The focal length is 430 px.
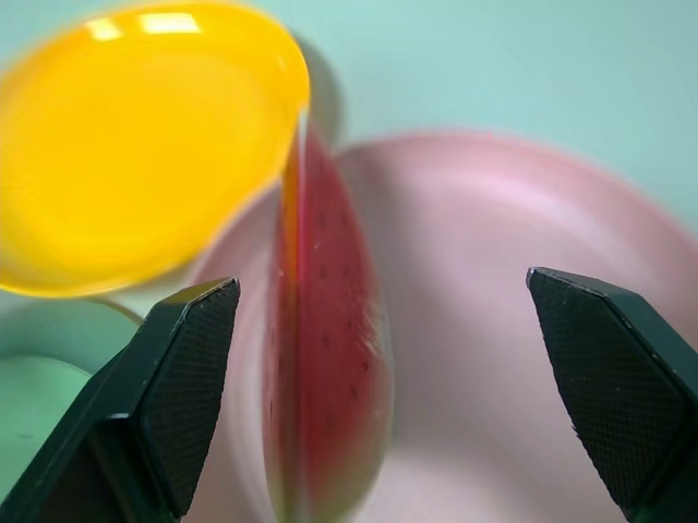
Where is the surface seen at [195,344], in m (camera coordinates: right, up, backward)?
(-0.026, -0.015, -0.075)

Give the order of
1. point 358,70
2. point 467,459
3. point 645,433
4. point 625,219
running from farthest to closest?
1. point 358,70
2. point 625,219
3. point 467,459
4. point 645,433

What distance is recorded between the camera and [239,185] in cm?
21.3

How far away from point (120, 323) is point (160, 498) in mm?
141

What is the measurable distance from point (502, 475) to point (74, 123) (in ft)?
0.948

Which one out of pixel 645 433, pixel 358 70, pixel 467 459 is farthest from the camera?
pixel 358 70

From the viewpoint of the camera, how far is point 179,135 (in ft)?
0.790

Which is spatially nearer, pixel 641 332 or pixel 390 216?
pixel 641 332

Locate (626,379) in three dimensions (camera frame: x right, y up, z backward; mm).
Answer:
(46, -19, -69)

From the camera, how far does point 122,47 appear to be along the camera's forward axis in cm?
27.8

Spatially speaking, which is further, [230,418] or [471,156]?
[471,156]

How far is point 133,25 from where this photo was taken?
278mm

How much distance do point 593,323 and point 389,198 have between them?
0.123m

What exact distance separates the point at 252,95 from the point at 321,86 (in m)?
0.039

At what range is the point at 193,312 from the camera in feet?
0.247

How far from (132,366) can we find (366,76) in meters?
0.216

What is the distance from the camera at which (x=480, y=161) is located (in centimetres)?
19.0

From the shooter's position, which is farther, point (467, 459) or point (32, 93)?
point (32, 93)

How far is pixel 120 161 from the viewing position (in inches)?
9.45

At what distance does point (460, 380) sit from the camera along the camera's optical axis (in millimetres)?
152

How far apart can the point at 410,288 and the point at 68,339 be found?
0.151 metres

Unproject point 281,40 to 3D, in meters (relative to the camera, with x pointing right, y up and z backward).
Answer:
(-0.035, 0.125, -0.243)

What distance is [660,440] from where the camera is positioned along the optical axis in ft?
0.204
